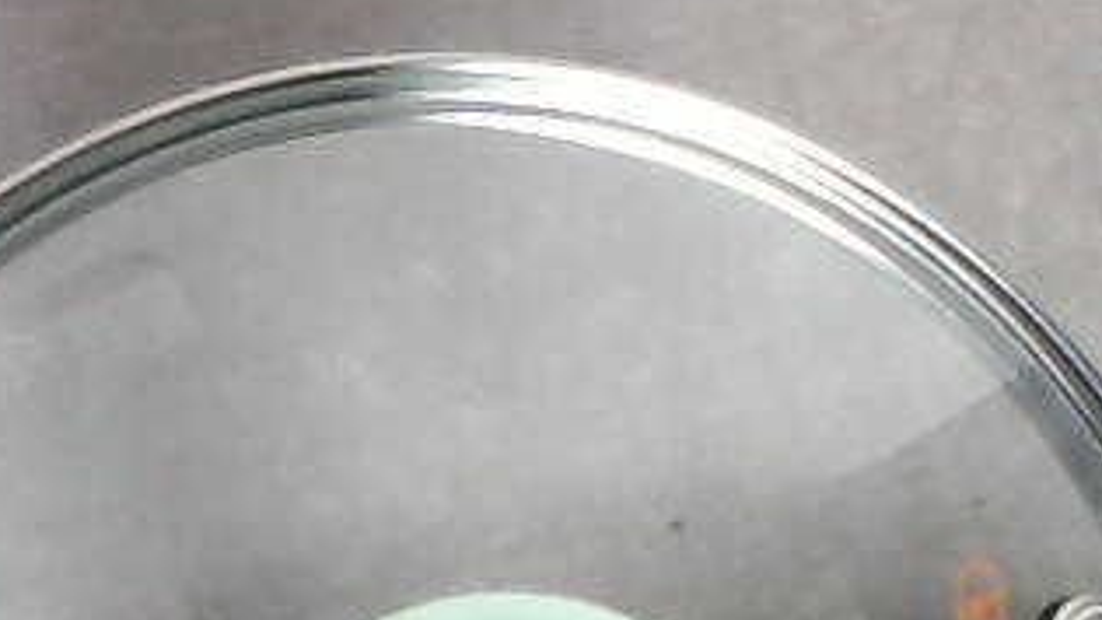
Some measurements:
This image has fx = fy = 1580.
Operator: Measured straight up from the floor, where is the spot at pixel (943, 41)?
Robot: 0.000 meters.
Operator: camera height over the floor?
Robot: 0.375 meters.
